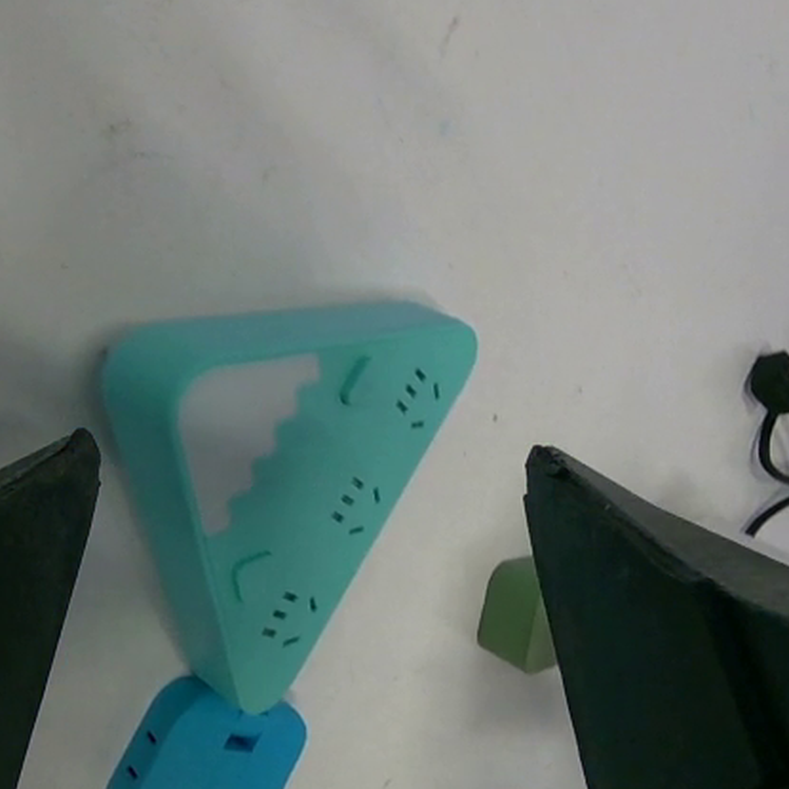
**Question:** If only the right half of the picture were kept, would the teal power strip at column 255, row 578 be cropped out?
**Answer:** yes

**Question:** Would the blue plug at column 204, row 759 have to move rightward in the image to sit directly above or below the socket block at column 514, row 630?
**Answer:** yes

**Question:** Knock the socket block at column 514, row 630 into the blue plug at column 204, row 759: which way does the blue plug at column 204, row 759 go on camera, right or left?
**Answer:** left

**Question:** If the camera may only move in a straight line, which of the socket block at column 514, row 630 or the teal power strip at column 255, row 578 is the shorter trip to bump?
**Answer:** the teal power strip

